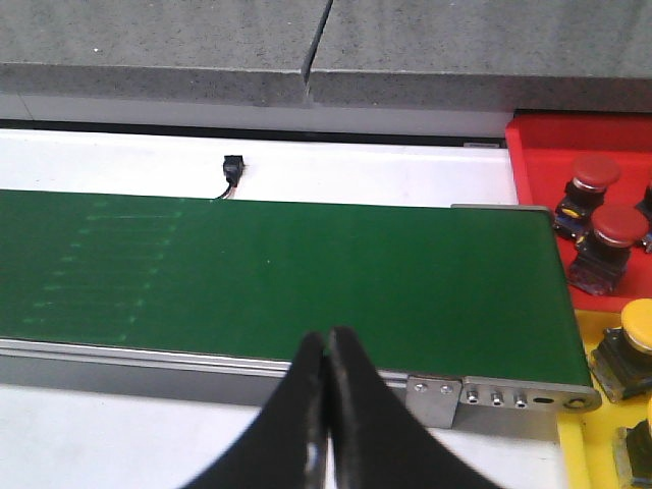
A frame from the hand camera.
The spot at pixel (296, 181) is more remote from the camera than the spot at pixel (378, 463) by 479 mm.
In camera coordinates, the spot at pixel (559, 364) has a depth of 307 mm.
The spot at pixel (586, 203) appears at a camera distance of 426 mm.
